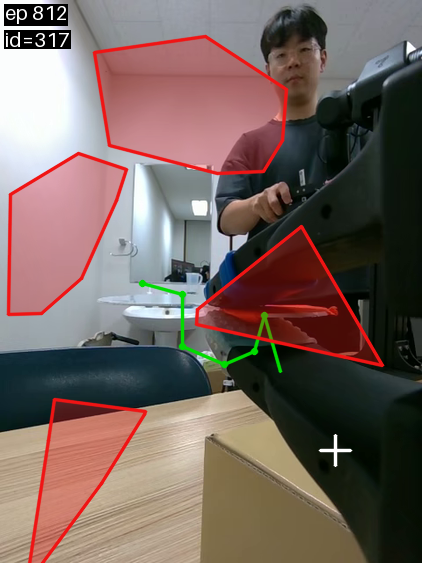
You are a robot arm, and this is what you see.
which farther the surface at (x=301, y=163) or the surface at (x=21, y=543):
the surface at (x=301, y=163)
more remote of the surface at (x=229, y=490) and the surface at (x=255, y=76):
the surface at (x=255, y=76)
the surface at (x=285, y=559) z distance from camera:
5.2 inches
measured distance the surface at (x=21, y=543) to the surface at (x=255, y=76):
110.6 inches
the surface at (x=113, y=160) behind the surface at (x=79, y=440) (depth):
84.0 inches
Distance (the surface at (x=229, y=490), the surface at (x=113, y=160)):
103.8 inches
